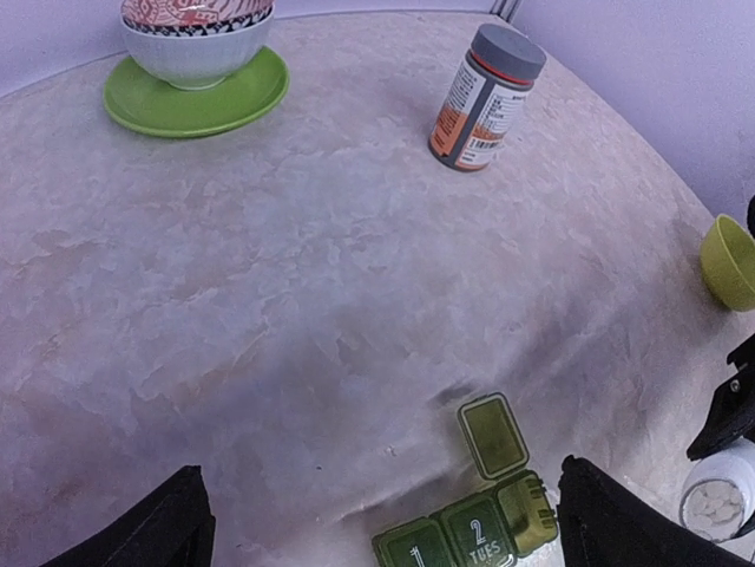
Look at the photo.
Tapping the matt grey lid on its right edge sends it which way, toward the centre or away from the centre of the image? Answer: Toward the centre.
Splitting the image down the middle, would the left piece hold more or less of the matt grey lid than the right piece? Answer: Less.
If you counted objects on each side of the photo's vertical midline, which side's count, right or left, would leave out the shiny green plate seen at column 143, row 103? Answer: Right.
